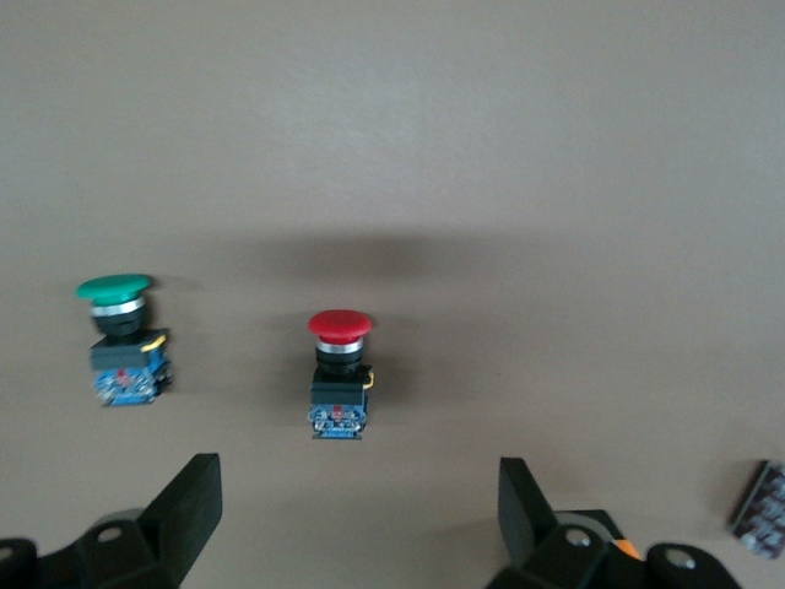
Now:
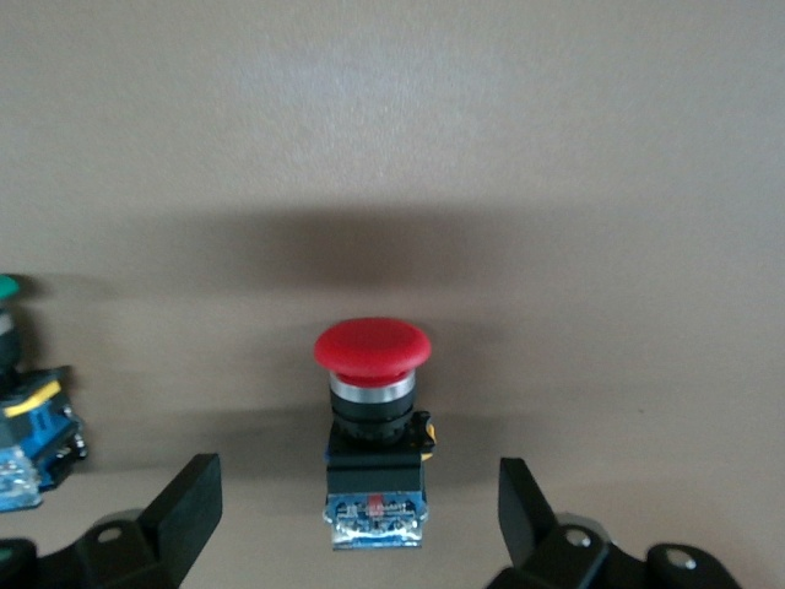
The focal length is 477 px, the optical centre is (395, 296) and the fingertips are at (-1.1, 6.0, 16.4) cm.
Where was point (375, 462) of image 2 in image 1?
[338, 387]
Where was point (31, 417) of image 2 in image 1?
[151, 353]
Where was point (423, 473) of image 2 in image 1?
[365, 395]
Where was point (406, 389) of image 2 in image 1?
[357, 347]
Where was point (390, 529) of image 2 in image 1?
[345, 427]
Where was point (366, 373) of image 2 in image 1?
[334, 337]
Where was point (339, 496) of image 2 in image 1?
[317, 405]
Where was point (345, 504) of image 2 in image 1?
[320, 411]
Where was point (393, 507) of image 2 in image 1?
[346, 414]
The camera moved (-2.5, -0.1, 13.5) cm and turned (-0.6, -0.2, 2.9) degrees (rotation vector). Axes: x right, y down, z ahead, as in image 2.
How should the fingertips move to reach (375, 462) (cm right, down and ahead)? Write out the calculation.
Match in image 1: (338, 387)
Lens distortion: small
Corrected for the turn = (338, 387) rotated by (0.6, 0.2, -2.9) degrees = (344, 385)
Parallax in y = 385 - 462 = -77 px
Pixels from centre = 385 - 296 = 89 px
Depth = (focal length * move down - pixels from centre * move ahead) / parallax = (477 * (-0.1) - 89 * 13.5) / (-77) = (-47.7 - 1201.5) / (-77) = -1249.2 / (-77) = 16.2 cm
Right of the camera = (x - centre x) * depth / focal length = (375 - 395) * 16.2 / 477 = -0.7 cm
Down from the camera = (y - centre y) * depth / focal length = (462 - 296) * 16.2 / 477 = 5.6 cm
Offset = (right, down, depth) - fingertips = (-0.7, 5.6, 16.2) - (-1.1, 6.0, 16.4) = (0.4, -0.4, -0.2) cm
Between the fingers? yes
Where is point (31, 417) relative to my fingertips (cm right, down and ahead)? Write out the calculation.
Match in image 1: (151, 353)
Lens distortion: small
Corrected for the turn = (151, 353) rotated by (0.6, 0.2, -2.9) degrees = (156, 360)
Parallax in x = 156 - 31 = 125 px
Pixels from centre = 156 - 395 = -239 px
Depth = (focal length * move right - pixels from centre * move ahead) / parallax = (477 * (-2.5) - (-239) * 13.5) / 125 = (-1192.5 - (-3226.5)) / 125 = 2034 / 125 = 16.3 cm
Right of the camera ~ -12.6 cm
Down from the camera ~ 4.2 cm
Offset = (right, down, depth) - fingertips = (-12.6, 4.2, 16.3) - (-1.1, 6.0, 16.4) = (-11.5, -1.8, -0.1) cm
Between the fingers? no
